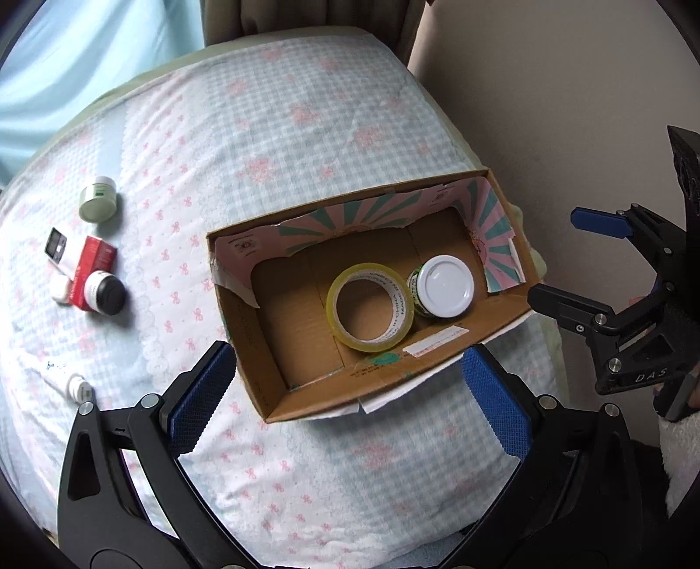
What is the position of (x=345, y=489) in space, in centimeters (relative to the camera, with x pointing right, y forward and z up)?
(-0.5, 25.5, -28.1)

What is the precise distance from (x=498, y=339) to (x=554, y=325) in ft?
0.503

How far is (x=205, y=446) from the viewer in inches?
9.77

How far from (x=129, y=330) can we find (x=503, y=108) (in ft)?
2.630

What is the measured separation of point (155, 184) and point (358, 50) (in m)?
0.475

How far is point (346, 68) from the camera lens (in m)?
0.416

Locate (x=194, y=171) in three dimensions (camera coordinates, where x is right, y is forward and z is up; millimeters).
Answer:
(-225, 326, 139)

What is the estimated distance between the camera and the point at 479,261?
1.129ft

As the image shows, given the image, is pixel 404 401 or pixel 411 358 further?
pixel 404 401

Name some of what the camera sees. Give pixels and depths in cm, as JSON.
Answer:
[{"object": "bedspread", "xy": [280, 131], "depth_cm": 36.0}, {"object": "white-lidded jar", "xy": [445, 286], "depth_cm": 28.4}]

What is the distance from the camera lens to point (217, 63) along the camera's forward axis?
0.372 meters

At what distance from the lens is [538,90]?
13.71 inches

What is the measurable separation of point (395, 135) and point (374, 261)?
215 mm

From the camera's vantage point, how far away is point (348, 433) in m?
0.278

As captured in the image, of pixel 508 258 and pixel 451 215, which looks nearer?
pixel 508 258

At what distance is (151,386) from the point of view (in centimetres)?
25.4

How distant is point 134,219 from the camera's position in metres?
0.299
